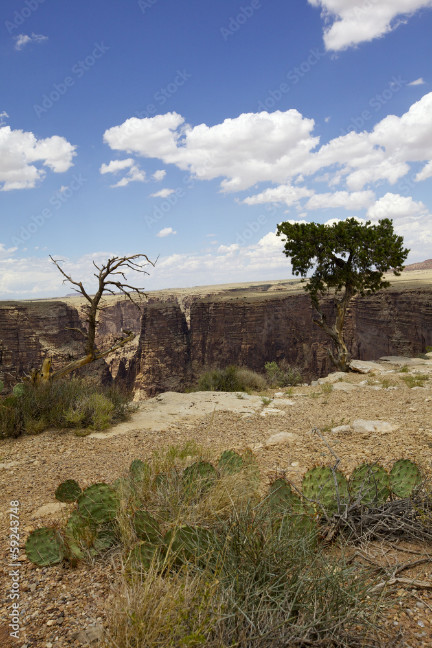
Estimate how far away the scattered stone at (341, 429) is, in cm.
467.6
